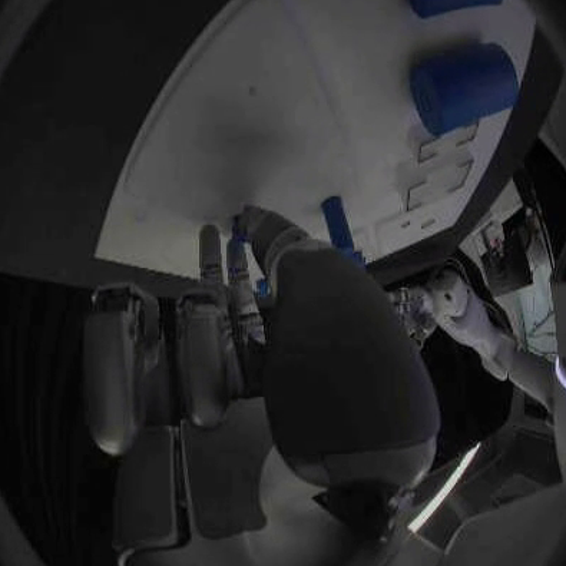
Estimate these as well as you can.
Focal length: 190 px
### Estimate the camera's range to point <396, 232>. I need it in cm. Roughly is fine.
Close to 25 centimetres.

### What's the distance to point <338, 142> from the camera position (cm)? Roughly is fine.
Point <338, 142> sits about 9 centimetres away.

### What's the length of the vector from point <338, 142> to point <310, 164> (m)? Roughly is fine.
They're about 0.02 metres apart.

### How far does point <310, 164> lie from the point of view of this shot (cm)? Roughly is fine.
Roughly 10 centimetres from the viewpoint.

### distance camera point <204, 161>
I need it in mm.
Estimated at 84 millimetres.

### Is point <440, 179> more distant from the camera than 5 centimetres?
Yes

